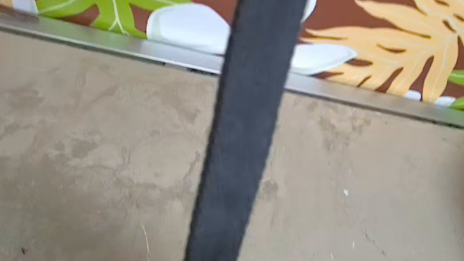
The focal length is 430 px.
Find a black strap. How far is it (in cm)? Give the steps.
Location: (211, 238)
Edge pixels: (216, 104), (275, 120)
Span in the image = sqrt((275 - 216)^2 + (120 - 104)^2) = 61 px
Actual span ≈ 1.1 cm
Depth = focal length * actual span / span in the image = 430 * 1.1 / 61 = 7.8 cm
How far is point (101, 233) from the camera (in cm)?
32.5
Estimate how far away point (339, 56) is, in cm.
47.5
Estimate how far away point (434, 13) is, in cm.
41.8
